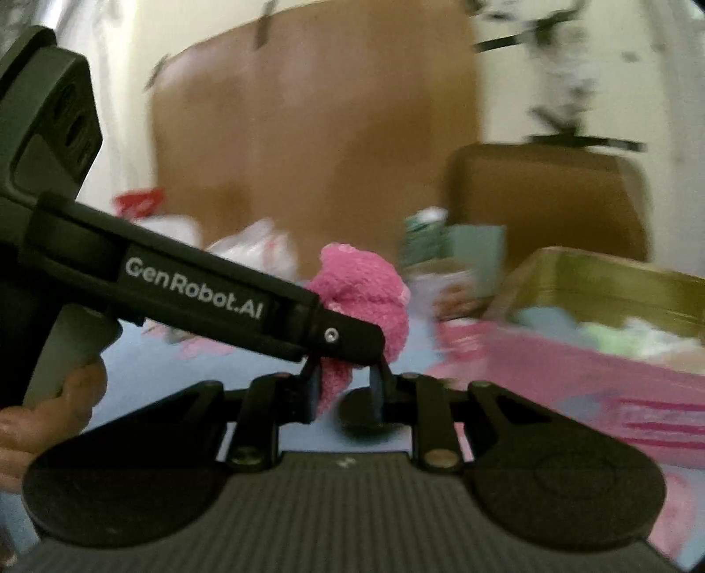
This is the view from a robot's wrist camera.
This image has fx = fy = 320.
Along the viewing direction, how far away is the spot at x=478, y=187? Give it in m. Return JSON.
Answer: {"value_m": 0.463}
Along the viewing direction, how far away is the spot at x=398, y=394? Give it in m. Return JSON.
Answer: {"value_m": 0.094}
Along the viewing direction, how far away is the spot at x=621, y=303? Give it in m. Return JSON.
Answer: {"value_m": 0.341}
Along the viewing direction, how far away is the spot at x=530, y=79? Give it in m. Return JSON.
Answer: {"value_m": 0.394}
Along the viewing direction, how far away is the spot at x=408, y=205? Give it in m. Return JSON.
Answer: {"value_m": 0.530}
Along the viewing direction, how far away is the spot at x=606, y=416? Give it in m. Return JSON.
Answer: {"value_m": 0.140}
